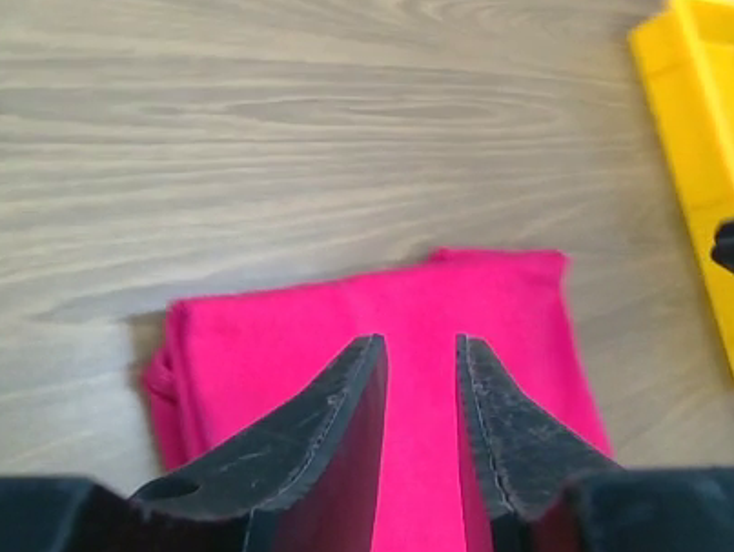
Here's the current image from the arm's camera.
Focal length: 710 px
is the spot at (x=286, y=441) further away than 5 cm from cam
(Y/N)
Y.
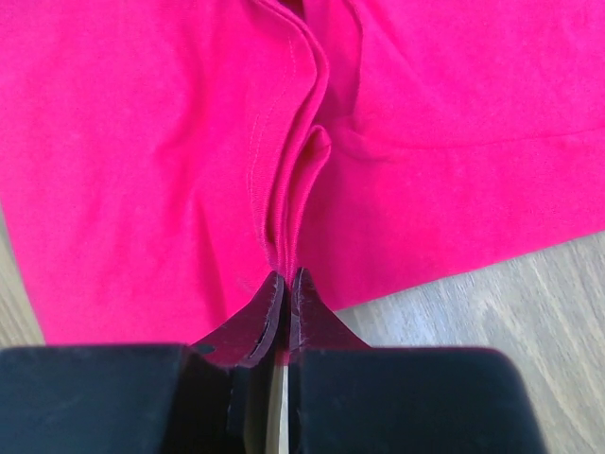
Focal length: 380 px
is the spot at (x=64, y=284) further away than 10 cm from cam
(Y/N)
Y.
